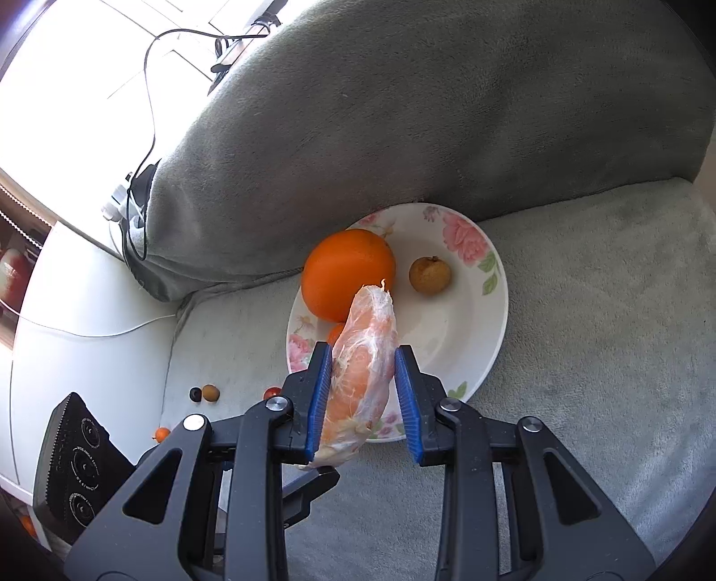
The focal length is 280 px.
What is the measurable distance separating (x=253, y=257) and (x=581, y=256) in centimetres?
30.7

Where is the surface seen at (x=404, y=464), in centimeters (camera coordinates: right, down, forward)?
(3.1, 12.3, 15.5)

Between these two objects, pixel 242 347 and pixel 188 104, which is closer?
pixel 242 347

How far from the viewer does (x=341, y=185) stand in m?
0.195

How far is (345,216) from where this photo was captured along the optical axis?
23.2cm

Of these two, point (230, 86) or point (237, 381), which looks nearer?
point (230, 86)

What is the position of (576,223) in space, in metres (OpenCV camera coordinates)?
(0.155, -0.042, 0.149)

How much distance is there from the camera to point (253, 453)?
0.055 meters

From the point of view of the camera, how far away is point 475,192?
0.181 metres

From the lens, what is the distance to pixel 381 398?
0.110m

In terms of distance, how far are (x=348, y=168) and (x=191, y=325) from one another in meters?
0.465

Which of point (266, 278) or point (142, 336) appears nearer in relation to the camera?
point (266, 278)

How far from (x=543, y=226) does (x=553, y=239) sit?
14 mm

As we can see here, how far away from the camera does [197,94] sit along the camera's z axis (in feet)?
2.130

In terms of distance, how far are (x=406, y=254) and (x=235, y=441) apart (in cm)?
18.3

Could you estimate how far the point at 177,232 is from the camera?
245 mm

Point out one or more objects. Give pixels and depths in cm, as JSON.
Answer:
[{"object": "flowered plate", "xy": [487, 313], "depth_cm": 14.7}, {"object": "grey cushion", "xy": [581, 357], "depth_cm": 11.9}, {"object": "brownish longan", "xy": [431, 275], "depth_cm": 18.0}]

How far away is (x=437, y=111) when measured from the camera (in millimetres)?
126
